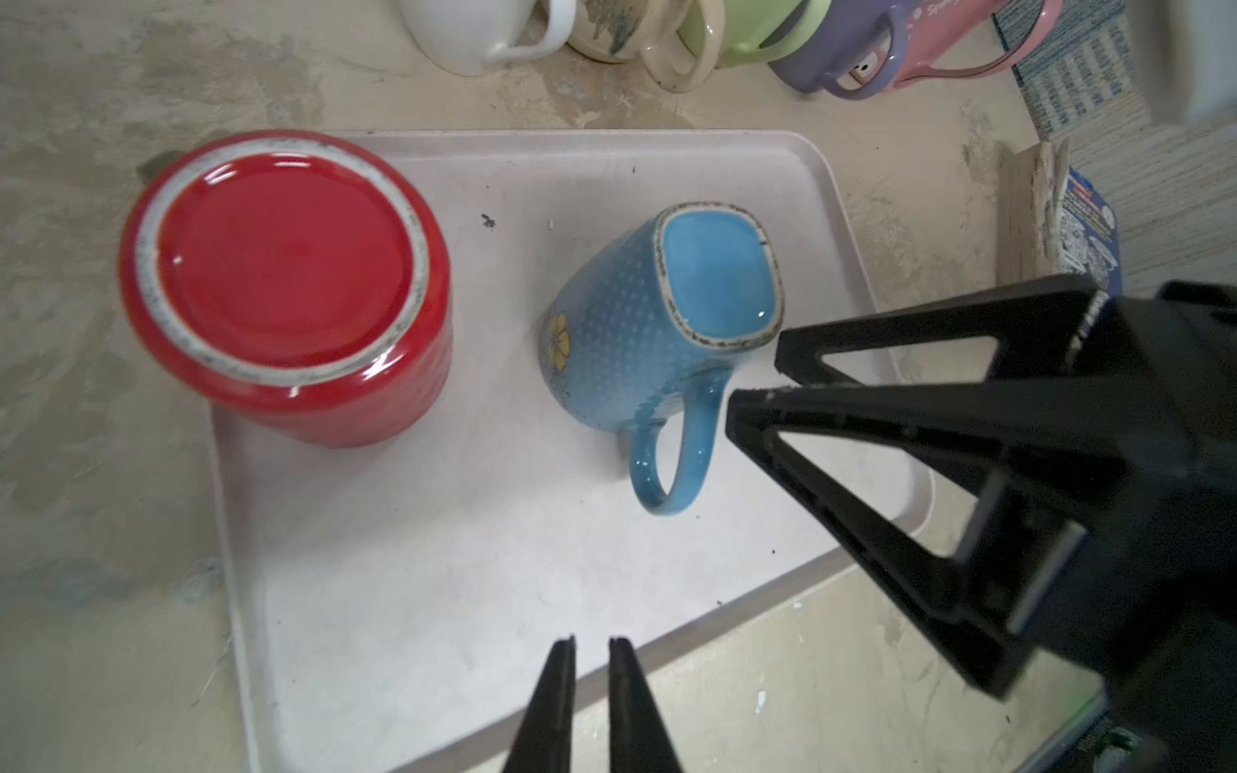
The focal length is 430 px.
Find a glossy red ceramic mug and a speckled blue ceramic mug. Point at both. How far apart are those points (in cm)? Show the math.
Glossy red ceramic mug: pixel (285, 269), depth ≈ 11.1 cm
Speckled blue ceramic mug: pixel (659, 317), depth ≈ 14.1 cm
Difference across the image ≈ 10.0 cm
Depth difference = 14.1 - 11.1 = 3.0 cm
Total distance = sqrt(difference across the image^2 + depth difference^2) = sqrt(10.0^2 + 3.0^2) = 10.4 cm
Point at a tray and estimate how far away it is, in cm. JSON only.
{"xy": [419, 556], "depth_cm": 18.6}
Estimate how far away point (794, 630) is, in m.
0.246
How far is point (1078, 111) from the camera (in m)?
0.488
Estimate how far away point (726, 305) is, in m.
0.143
